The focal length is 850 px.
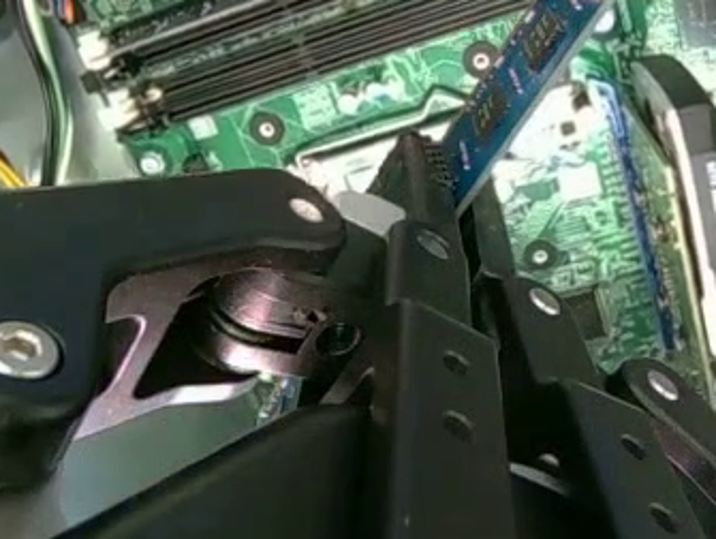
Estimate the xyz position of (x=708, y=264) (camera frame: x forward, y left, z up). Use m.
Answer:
(0.219, -0.091, 0.001)

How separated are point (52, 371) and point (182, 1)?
0.212m

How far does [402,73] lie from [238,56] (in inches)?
2.09

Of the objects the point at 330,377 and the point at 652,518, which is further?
the point at 330,377

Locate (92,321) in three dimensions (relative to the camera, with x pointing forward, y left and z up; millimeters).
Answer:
(81, 25, -5)

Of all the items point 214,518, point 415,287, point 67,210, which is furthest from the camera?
point 415,287

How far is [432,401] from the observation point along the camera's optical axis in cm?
8.7

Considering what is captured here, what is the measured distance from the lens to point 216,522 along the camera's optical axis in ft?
0.234

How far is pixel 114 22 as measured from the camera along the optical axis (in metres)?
0.271

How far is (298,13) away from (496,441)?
201 mm

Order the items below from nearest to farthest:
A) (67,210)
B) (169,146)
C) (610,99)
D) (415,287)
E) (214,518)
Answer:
1. (214,518)
2. (67,210)
3. (415,287)
4. (610,99)
5. (169,146)

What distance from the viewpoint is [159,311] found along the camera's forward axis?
0.100m

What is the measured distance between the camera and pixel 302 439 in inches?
3.32

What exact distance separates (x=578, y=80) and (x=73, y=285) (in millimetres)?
219

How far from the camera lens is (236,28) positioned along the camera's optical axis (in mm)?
263

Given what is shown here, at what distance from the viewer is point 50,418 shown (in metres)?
0.071

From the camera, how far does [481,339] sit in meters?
0.104

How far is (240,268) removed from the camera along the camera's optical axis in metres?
0.107

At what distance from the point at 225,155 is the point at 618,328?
15.7cm

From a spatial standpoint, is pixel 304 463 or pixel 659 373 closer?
pixel 304 463

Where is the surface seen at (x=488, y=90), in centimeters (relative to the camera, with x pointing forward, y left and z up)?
(16.7, -2.6, 3.6)

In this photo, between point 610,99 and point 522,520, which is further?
point 610,99

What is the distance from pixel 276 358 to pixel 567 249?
205 mm
